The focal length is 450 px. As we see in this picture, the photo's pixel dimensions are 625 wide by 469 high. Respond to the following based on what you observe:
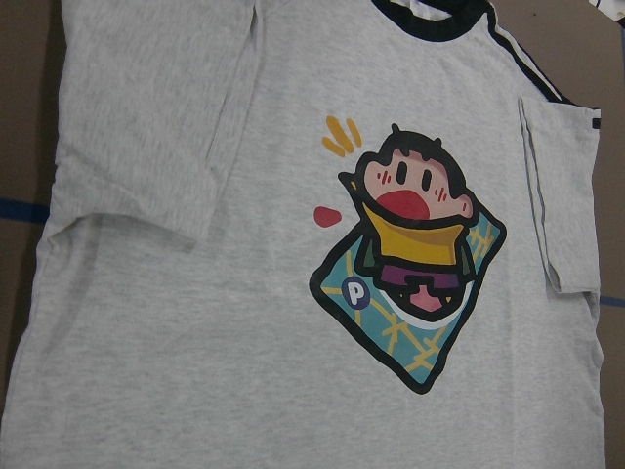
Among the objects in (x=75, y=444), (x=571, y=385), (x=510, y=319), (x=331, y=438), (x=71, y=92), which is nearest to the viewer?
(x=75, y=444)

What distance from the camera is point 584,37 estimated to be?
22.97 inches

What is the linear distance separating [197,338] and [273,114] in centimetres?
15.5

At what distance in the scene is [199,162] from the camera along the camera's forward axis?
10.93 inches

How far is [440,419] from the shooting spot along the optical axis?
0.35 meters

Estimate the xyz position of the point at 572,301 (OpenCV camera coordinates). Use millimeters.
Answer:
(269, 66, 469)

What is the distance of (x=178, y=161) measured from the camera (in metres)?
0.27

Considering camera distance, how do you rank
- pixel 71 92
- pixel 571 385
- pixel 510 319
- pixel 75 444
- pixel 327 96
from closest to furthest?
pixel 75 444 → pixel 71 92 → pixel 327 96 → pixel 510 319 → pixel 571 385

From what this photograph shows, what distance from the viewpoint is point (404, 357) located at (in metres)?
0.34

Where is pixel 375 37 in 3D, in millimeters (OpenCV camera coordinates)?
(51, -164, 374)

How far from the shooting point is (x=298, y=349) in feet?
0.97

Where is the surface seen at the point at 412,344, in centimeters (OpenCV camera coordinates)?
(7.6, 8.2, 34.8)

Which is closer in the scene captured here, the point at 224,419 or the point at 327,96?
the point at 224,419

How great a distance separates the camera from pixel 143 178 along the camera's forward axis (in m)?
0.26

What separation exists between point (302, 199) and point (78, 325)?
15.6 cm

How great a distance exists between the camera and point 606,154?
1.878 ft

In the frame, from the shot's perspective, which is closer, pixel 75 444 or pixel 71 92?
pixel 75 444

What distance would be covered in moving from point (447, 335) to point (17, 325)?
0.974 ft

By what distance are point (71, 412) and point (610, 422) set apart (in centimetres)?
52.4

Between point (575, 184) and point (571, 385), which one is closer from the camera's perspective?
point (571, 385)

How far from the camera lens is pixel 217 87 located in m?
0.29

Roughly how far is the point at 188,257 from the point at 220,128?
3.35 inches

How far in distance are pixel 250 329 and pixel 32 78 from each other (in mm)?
183
